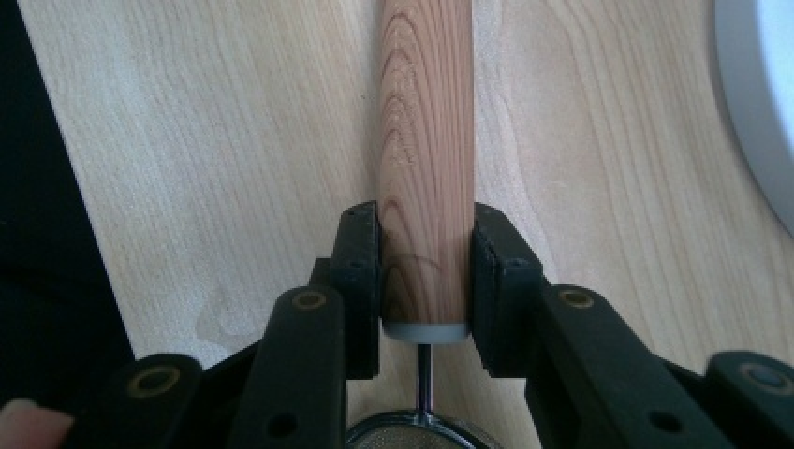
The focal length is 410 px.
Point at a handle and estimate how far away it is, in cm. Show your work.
Position in the image: (426, 195)
Edges: (381, 172), (472, 172)
Size in pixels = 472 − 381 = 91 px
Physical size ≈ 1.9 cm
Distance = focal length × physical size ÷ size in pixels = 410 × 1.9 ÷ 91 = 8.6 cm
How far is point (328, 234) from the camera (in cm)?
10.9
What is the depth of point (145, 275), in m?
0.109
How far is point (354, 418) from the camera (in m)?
0.102
